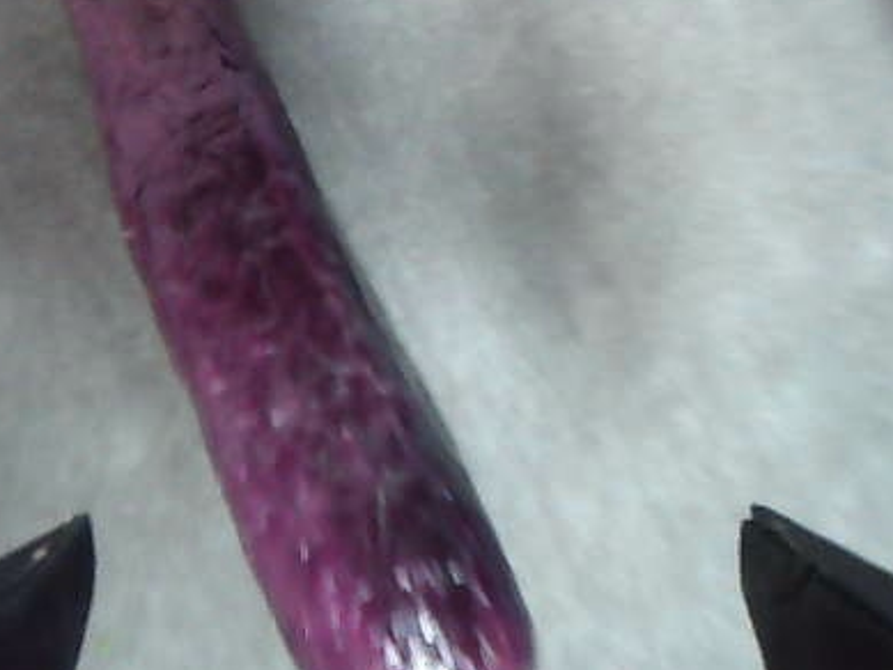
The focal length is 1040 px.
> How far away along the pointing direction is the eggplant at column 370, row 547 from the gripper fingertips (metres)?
0.032 m
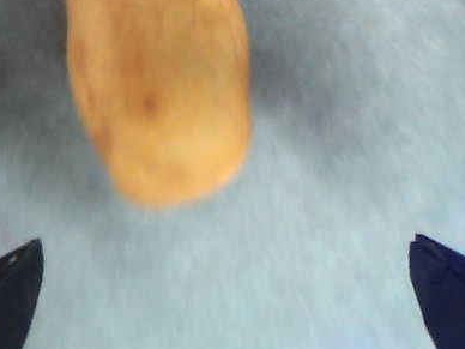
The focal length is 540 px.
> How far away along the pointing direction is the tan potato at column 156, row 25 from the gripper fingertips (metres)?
0.047 m
